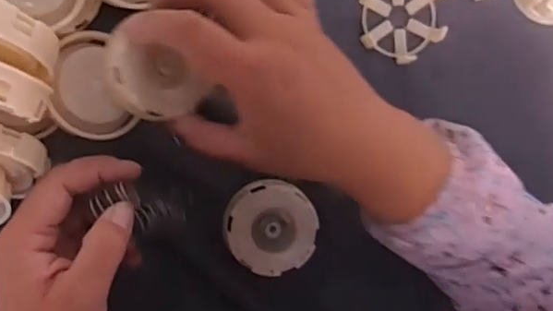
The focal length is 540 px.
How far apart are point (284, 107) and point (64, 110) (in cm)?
14.1

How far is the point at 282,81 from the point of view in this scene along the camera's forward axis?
288 millimetres

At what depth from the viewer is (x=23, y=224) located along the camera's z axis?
0.286 metres

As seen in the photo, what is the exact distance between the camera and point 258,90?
29.2cm

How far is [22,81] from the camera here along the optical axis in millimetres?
274

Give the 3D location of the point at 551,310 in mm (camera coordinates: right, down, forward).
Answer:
(165, 95, 341)

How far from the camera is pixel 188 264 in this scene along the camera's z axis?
0.394 meters

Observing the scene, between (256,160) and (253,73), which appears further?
(256,160)

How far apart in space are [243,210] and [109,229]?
0.373 feet

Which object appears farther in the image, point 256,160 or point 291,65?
point 256,160

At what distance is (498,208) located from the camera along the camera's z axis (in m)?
0.323

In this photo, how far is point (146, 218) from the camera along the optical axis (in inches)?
13.64

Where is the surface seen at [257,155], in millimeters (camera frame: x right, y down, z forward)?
(-12, 0, 314)

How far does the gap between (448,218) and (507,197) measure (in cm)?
3.9

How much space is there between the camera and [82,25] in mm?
344

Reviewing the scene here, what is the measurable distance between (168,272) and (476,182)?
0.727 feet

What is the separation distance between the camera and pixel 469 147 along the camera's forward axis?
33.4 cm

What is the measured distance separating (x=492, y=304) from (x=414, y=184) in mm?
105

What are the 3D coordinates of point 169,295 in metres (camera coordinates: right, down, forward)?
(-0.082, 0.106, 0.398)

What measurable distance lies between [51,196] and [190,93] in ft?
0.344

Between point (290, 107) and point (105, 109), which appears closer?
point (290, 107)
